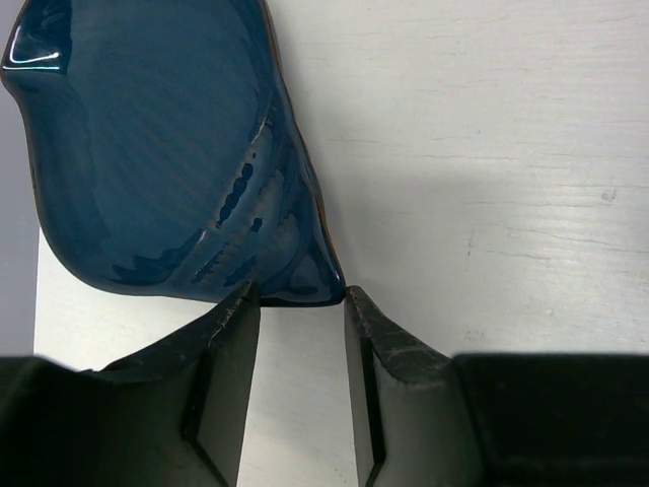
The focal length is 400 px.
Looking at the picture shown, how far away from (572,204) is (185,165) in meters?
0.148

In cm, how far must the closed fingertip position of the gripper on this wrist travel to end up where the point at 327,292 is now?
0.9

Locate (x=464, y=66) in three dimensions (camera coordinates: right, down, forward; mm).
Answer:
(55, -67, 146)

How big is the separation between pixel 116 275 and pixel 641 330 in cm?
20.4

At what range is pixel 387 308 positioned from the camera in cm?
16.3

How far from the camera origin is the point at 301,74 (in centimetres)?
17.2

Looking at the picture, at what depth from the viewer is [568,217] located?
136 mm

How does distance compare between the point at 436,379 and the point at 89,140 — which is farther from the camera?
the point at 89,140

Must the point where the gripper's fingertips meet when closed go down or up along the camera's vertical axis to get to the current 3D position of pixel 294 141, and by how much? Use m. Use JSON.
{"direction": "up", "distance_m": 0.056}

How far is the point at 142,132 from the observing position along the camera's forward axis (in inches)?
6.87

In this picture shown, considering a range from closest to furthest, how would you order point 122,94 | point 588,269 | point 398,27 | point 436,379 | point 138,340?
point 436,379 < point 588,269 < point 398,27 < point 122,94 < point 138,340

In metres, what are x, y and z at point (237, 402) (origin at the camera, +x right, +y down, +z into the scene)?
(-0.021, 0.041, 0.106)

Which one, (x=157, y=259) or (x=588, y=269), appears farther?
(x=157, y=259)

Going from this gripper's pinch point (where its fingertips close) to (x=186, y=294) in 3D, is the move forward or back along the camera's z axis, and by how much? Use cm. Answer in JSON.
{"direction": "forward", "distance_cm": 2.0}

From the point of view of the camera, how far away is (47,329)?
0.250 metres

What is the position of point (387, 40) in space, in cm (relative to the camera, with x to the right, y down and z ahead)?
(2.8, -8.2, 15.7)

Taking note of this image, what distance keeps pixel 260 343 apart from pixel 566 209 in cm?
13.7

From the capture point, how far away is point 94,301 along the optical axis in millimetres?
232

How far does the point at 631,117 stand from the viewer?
0.417 feet

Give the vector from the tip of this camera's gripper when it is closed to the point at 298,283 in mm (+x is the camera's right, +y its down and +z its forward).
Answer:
(-2, -3, 2)

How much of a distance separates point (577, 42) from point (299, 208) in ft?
0.360

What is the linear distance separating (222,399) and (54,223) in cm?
14.9

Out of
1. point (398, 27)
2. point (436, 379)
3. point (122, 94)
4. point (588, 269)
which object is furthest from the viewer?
point (122, 94)

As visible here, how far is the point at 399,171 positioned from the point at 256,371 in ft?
0.371

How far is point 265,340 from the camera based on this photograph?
7.36 inches

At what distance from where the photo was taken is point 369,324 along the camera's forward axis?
99 mm

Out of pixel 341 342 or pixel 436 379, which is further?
pixel 341 342
